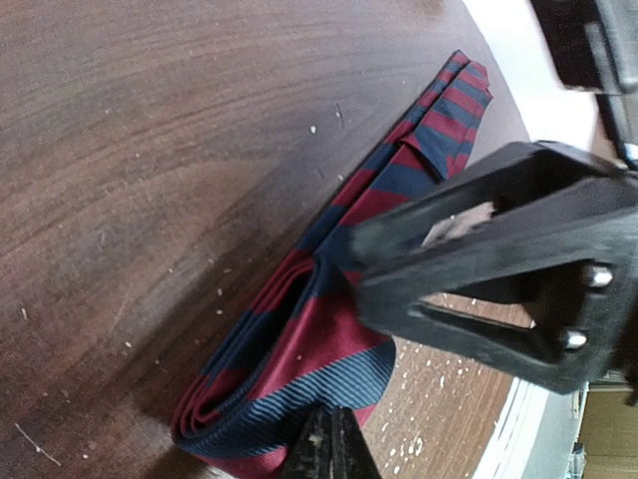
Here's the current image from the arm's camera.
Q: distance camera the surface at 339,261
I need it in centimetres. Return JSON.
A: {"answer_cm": 13.8}
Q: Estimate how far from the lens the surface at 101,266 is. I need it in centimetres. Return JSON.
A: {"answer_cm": 8.5}
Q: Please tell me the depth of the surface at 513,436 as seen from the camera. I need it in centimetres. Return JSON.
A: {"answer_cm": 26.6}
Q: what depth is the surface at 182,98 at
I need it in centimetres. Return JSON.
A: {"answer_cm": 10.8}
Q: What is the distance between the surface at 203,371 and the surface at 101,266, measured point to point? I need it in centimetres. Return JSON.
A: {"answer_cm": 4.7}
